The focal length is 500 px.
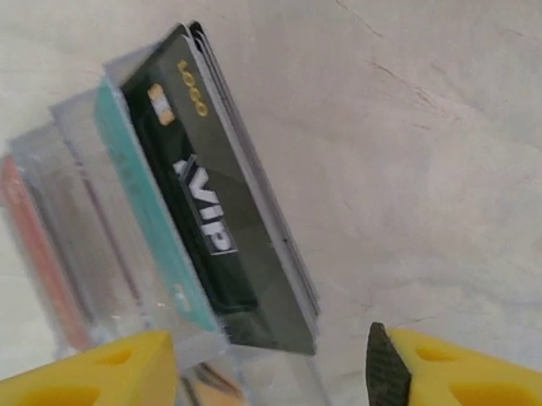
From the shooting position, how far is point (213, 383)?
17.1cm

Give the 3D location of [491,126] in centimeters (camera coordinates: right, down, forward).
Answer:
(11.7, -4.1, 26.1)

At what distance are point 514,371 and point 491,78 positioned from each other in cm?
22.3

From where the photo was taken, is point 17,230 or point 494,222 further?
point 494,222

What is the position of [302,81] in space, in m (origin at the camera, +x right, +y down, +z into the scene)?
(0.016, -0.061, 0.249)

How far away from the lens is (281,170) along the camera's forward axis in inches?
9.83

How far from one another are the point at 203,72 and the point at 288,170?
0.419ft

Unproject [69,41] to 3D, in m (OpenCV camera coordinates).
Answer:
(-0.098, -0.079, 0.236)

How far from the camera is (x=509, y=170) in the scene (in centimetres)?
26.3

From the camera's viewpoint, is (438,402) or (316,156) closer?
(438,402)

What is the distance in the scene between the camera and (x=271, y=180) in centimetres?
24.9

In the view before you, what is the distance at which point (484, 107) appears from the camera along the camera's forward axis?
26.0 cm

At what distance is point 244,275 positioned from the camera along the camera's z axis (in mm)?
140

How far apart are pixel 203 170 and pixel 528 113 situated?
0.204 metres

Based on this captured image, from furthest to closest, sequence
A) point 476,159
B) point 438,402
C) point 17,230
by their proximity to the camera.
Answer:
1. point 476,159
2. point 17,230
3. point 438,402

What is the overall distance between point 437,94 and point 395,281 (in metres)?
0.099

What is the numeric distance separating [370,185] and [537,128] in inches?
3.83

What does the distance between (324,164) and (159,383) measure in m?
0.182

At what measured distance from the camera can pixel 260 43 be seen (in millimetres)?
246

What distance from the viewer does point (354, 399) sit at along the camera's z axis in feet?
0.849

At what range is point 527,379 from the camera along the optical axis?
7.1 cm

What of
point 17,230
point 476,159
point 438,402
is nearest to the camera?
point 438,402
